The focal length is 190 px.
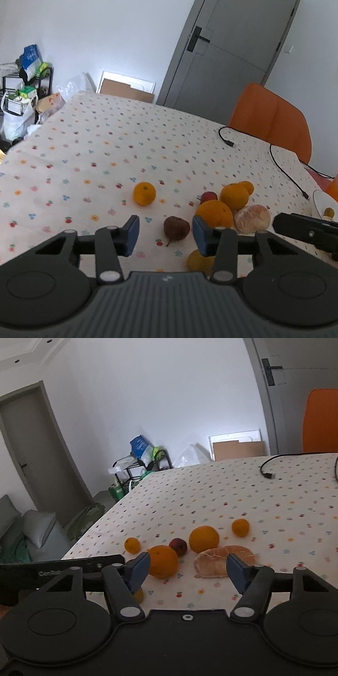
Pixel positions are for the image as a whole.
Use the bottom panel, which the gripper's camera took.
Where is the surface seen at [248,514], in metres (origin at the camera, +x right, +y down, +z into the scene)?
(0.121, 0.011, 0.277)

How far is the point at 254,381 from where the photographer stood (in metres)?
1.192

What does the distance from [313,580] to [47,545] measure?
1.669 meters

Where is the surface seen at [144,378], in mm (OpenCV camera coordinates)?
(-261, -1222, 1556)

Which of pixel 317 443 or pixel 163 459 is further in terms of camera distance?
pixel 163 459

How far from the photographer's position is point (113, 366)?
5.171 feet

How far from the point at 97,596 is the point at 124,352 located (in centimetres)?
208.0

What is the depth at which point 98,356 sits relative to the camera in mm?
1552

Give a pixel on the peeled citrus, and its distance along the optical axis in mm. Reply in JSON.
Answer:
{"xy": [217, 561], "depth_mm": 208}

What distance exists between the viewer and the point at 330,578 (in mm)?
139

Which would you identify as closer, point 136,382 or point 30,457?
point 136,382

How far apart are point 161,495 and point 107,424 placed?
1.985 meters

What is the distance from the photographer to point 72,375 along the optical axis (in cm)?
180.4

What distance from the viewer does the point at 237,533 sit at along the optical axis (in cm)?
24.6

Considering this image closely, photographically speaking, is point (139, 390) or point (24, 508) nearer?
point (139, 390)

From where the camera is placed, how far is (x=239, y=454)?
4.998ft

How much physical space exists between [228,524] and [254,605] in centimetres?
22.7

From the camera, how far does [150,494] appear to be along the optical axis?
1.535ft
